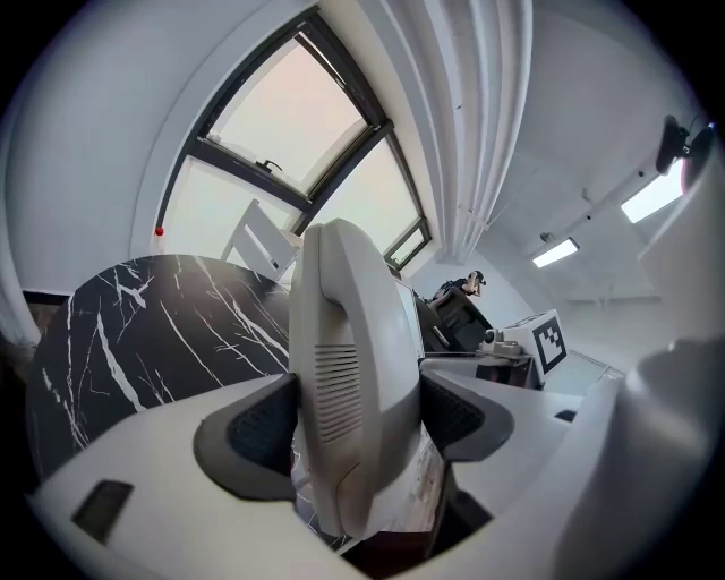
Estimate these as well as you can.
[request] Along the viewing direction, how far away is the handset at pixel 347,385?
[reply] 8.3 centimetres.
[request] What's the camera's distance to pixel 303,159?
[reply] 96.9 centimetres.
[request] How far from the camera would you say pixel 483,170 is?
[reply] 99.7 centimetres.
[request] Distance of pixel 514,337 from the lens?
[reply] 16.4 centimetres.
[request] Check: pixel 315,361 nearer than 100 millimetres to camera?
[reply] Yes.
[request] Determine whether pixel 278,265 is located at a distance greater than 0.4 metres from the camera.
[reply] Yes.
